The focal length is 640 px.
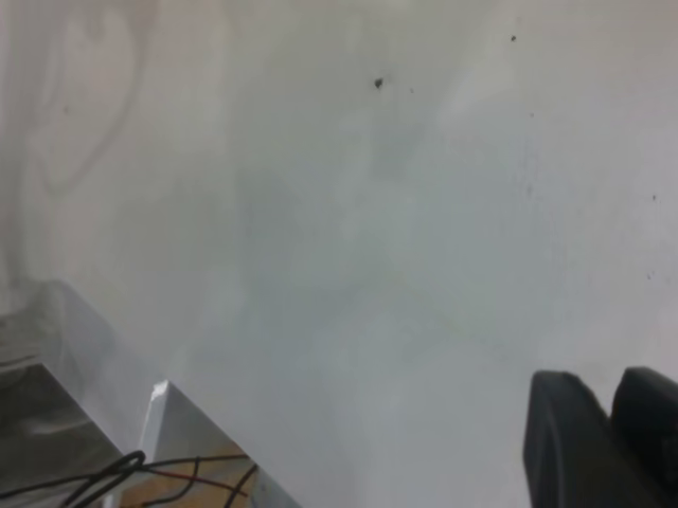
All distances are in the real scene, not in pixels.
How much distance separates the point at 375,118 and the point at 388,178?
29mm

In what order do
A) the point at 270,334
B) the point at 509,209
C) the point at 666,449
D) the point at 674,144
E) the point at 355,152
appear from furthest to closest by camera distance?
1. the point at 270,334
2. the point at 355,152
3. the point at 509,209
4. the point at 674,144
5. the point at 666,449

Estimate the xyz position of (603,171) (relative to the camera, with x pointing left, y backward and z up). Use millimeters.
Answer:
(-100, -242, 33)

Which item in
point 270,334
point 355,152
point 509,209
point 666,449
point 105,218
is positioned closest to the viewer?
point 666,449

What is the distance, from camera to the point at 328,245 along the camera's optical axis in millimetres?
332

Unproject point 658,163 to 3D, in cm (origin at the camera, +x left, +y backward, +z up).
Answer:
(-11.5, -23.0, 3.4)

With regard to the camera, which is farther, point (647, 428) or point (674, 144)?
point (674, 144)

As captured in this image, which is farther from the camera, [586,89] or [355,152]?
[355,152]

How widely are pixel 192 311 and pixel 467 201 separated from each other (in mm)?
208

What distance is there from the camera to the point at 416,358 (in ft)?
1.008

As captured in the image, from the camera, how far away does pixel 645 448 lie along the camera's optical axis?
4.49 inches

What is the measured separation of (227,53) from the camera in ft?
1.178

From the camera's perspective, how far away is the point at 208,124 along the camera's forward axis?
37.8cm

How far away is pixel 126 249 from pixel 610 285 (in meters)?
0.322

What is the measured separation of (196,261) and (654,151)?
10.51 inches

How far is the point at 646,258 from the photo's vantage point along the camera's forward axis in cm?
23.6

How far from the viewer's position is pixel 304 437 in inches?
14.31

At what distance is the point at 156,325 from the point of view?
1.444ft

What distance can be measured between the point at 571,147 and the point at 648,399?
15.5cm

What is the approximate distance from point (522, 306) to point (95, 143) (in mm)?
324

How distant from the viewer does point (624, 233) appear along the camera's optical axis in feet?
0.787

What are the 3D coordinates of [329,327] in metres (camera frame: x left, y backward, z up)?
(0.002, -0.340, -0.036)

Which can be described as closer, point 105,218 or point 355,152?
point 355,152
